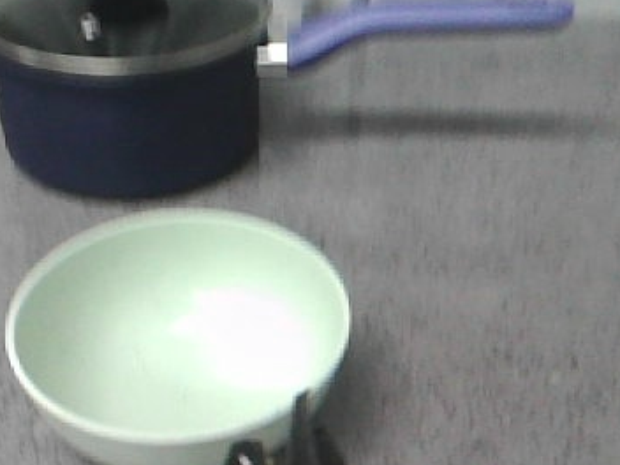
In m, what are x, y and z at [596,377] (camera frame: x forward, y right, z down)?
(0.396, 0.128, 0.065)

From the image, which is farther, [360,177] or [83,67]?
[360,177]

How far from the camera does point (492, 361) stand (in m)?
0.40

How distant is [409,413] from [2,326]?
0.643 ft

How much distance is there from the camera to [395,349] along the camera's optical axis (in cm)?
40.6

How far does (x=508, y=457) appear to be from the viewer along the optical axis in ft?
1.17

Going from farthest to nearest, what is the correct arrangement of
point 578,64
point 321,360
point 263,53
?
point 578,64 > point 263,53 > point 321,360

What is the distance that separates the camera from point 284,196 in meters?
0.51

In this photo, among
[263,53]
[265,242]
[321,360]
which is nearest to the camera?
[321,360]

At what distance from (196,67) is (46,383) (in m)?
0.19

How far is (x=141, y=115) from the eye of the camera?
0.45 meters

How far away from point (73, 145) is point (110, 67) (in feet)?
0.18

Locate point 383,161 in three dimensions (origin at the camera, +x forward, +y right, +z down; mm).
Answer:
(540, 45, -44)

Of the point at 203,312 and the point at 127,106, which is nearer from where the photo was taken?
the point at 203,312

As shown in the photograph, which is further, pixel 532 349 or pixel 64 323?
pixel 532 349

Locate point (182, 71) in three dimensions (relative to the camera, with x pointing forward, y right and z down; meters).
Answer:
(0.445, -0.066, -0.082)

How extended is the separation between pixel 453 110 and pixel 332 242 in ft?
0.57

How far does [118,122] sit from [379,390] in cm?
19.7

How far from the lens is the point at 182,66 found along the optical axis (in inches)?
17.50

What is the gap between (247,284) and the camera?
15.73 inches

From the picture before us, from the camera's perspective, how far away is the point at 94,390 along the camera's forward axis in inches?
14.63

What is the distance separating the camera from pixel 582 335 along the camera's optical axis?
1.369 feet
